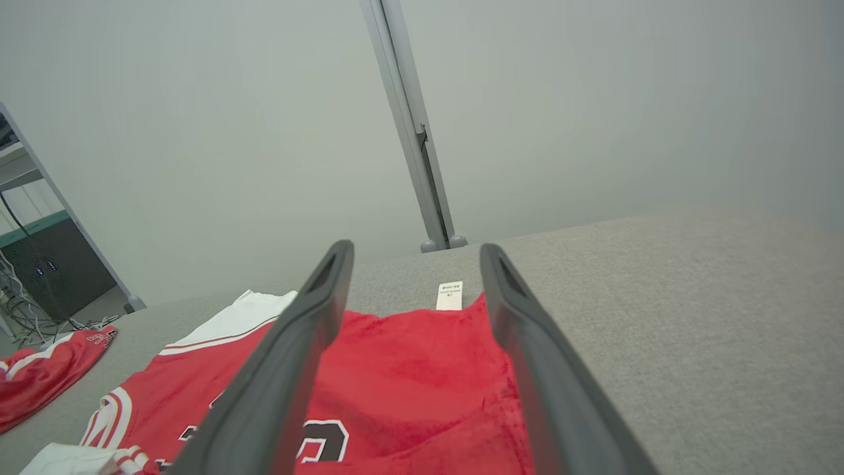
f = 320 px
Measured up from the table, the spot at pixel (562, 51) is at 21 centimetres.
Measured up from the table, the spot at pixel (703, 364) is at 0 centimetres.
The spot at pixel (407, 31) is 30 centimetres above the table.
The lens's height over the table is 20 centimetres.
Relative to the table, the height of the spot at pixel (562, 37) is 23 centimetres.
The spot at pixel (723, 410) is 0 centimetres above the table.
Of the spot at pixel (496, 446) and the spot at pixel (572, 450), the spot at pixel (496, 446) is lower.
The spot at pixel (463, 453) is 3 centimetres above the table.
